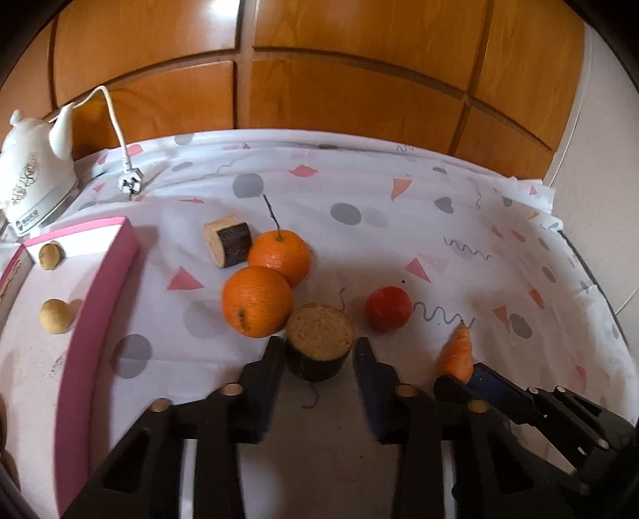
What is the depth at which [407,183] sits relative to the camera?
0.812 feet

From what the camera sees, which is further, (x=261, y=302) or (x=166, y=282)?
(x=166, y=282)

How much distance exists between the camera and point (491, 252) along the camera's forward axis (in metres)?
0.23

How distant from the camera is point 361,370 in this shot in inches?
3.84

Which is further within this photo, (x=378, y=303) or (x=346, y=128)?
(x=346, y=128)

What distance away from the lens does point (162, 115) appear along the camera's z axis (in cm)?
26.0

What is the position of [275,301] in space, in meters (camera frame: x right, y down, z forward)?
(-0.021, 0.011, 0.121)

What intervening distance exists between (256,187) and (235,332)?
0.495 feet

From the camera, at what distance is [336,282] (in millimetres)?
174

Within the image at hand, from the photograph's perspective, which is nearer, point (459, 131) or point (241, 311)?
point (241, 311)

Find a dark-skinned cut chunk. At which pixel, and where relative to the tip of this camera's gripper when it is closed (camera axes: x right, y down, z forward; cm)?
(319, 343), offset (0.2, -0.4, -1.9)

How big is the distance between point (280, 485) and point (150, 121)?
0.46 metres

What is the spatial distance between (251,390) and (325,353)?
4.2 cm

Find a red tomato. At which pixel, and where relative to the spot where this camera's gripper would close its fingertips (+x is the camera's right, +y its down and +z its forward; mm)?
(388, 308), offset (42, -17, 10)

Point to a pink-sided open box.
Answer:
[96, 296]

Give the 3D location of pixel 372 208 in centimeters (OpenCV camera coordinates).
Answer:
(5.7, -7.3, 24.4)

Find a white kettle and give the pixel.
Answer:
(34, 176)

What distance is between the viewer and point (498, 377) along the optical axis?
4.17 inches

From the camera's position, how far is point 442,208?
0.27 m

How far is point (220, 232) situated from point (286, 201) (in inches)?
3.87

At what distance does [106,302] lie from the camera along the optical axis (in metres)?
0.11
